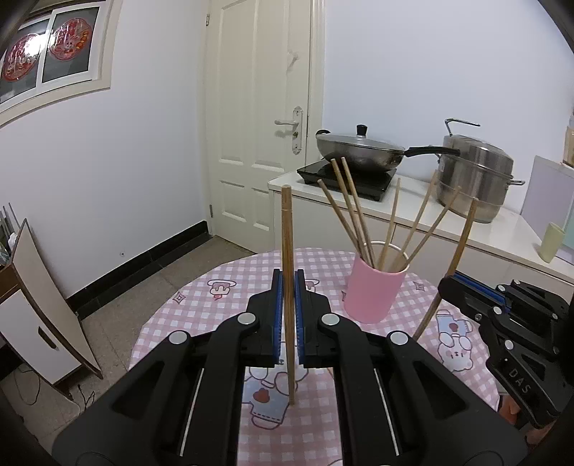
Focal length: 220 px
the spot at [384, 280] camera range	26 cm.
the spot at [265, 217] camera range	145 cm.
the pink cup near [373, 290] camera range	28 cm.
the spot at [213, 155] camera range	148 cm.
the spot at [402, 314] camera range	32 cm.
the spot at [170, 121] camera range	126 cm.
